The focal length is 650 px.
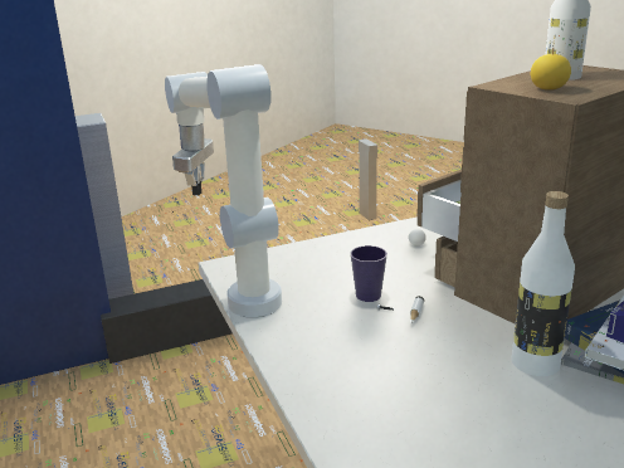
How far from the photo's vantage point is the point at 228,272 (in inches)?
56.40

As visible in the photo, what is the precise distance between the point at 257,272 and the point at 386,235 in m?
0.447

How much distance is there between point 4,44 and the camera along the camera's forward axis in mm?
1933

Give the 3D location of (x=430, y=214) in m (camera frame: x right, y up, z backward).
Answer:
(0.237, 0.039, -1.322)

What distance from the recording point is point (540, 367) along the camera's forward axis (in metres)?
1.073

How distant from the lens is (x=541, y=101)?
104.3cm

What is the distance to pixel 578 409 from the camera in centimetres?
100.6

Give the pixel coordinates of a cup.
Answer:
(369, 272)

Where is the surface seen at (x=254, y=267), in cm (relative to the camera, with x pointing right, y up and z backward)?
(-11.0, -6.4, -123.6)

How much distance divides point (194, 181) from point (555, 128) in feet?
2.746

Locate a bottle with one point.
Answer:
(544, 295)

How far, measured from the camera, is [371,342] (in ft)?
3.856

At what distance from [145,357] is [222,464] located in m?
0.669

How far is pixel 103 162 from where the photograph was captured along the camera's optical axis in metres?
2.470

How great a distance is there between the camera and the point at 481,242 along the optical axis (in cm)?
122.3
